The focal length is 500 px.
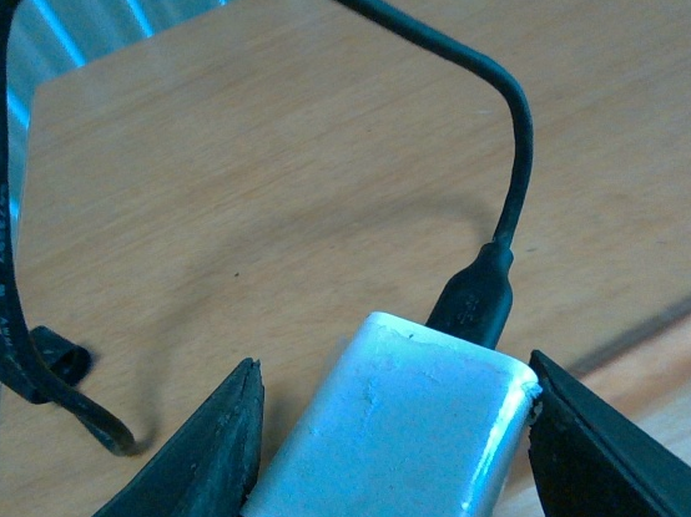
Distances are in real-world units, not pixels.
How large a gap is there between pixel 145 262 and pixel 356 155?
0.093 m

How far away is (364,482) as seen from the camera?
0.079 meters

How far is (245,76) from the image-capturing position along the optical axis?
30.0 cm

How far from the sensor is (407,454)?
0.081 metres

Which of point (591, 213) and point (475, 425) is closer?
point (475, 425)

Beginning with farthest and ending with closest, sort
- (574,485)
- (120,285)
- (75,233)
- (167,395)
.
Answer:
(75,233) > (120,285) > (167,395) > (574,485)

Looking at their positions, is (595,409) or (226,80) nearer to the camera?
(595,409)

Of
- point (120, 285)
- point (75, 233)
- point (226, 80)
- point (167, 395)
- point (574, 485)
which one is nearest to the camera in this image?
point (574, 485)

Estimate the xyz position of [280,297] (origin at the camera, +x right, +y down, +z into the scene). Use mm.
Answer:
(-21, 12, 155)

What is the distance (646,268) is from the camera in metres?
0.136

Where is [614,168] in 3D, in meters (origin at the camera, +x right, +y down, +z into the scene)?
(0.088, -0.029, 0.166)

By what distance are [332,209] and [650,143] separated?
110 mm

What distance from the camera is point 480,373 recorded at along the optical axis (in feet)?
0.290

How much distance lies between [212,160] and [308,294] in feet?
0.363

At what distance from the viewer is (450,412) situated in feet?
0.278

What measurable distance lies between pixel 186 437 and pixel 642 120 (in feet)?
0.605

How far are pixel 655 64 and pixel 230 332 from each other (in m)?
0.195

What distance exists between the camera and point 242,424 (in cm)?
8.3

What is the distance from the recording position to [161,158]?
0.248 metres

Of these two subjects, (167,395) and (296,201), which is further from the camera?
(296,201)

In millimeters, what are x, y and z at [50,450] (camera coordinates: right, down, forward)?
(-83, 54, 134)

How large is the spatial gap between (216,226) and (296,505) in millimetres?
133

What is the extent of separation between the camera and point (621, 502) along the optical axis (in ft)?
0.218
